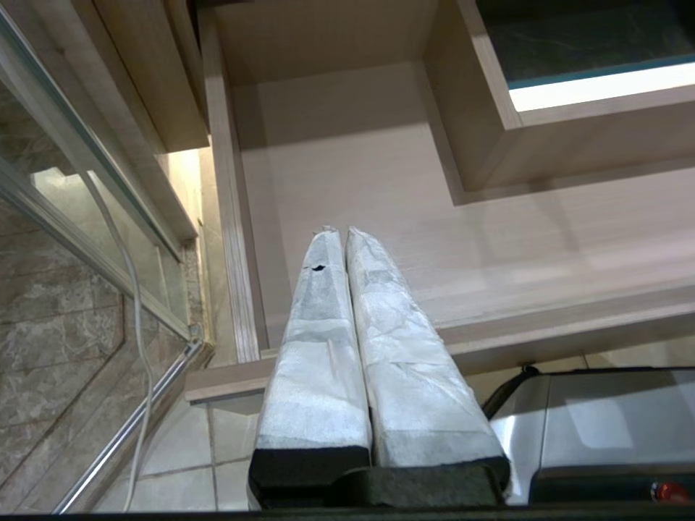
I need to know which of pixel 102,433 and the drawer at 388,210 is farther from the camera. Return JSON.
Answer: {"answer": "pixel 102,433"}
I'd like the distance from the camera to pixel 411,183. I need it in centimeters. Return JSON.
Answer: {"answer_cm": 56.3}
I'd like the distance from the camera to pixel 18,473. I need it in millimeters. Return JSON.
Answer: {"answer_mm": 603}
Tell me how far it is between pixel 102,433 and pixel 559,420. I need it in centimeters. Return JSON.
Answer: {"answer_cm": 59.2}
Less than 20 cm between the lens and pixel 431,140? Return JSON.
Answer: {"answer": false}
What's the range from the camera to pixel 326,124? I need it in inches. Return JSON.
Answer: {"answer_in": 22.9}
